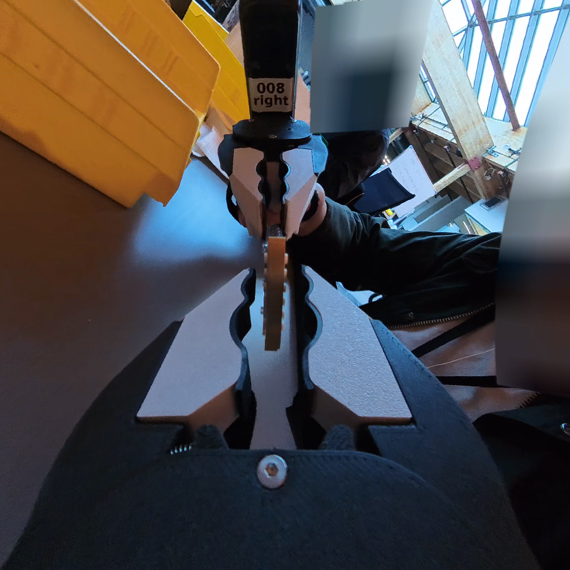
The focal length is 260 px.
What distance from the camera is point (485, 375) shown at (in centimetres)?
30.7

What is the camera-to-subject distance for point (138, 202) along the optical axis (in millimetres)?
229

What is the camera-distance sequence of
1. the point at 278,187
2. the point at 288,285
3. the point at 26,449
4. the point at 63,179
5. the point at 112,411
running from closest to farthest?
the point at 112,411
the point at 26,449
the point at 63,179
the point at 278,187
the point at 288,285

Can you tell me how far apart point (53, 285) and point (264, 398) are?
0.165 metres

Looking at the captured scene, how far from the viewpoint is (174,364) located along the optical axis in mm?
76

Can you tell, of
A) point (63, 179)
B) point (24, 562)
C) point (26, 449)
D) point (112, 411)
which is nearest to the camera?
point (24, 562)

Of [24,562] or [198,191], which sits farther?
[198,191]

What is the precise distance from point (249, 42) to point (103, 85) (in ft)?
0.380

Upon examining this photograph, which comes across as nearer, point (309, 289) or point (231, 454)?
point (231, 454)

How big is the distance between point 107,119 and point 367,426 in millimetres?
218

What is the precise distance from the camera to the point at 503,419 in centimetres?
26.6

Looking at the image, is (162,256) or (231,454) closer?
(231,454)

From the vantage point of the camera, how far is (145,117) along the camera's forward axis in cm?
16.3

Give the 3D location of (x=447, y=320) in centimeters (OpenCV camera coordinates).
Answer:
(23.3, 5.2, 37.2)

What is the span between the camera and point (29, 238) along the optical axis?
146 millimetres

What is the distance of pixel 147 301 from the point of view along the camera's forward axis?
18.1 centimetres

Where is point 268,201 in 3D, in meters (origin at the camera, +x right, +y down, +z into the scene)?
(-0.016, -0.080, 0.248)

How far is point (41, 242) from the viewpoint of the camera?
0.150 m

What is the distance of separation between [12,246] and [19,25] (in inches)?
4.36

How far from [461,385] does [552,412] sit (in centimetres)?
8.0

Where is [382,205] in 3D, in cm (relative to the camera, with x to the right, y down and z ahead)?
(48.5, -39.4, 130.5)

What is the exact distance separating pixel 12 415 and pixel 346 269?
0.461 m

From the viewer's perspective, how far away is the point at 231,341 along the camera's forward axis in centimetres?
8.5
